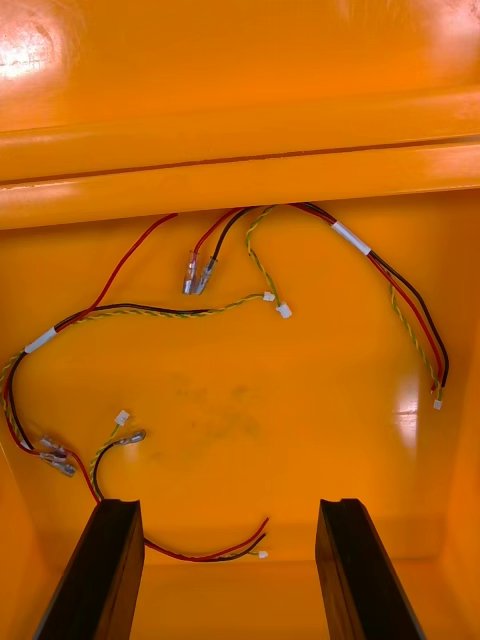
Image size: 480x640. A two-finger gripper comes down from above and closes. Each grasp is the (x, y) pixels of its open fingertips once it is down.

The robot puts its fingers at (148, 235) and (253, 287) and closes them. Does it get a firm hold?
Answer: Yes

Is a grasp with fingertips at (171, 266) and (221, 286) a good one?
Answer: Yes

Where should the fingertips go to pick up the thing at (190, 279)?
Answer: [[169, 261], [234, 271]]

